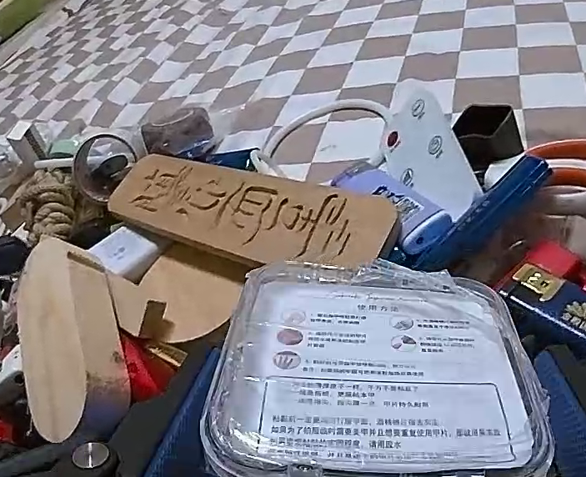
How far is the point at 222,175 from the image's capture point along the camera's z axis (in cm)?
24.8

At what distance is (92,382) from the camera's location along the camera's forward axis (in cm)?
17.3

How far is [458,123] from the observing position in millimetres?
221

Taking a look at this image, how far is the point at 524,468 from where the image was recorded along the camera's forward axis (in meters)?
0.083

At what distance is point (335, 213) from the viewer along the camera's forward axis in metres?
0.204

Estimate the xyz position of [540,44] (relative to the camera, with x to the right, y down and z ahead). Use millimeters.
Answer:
(158, -127, 290)

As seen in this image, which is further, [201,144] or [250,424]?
[201,144]

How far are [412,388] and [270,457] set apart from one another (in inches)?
1.34

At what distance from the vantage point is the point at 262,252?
20.8cm

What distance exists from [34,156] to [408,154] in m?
0.289

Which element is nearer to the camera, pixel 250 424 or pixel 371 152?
pixel 250 424

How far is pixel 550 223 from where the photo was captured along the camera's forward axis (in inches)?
6.96

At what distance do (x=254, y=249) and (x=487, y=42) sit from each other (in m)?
0.223

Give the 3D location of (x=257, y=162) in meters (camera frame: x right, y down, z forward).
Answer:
(-0.021, -0.044, 0.296)

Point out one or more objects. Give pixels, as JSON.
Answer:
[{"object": "clear plastic case", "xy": [373, 388]}]

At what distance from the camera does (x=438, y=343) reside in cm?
11.4

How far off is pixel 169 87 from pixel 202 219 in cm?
27.5

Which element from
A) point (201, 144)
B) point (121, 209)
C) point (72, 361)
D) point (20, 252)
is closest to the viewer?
point (72, 361)
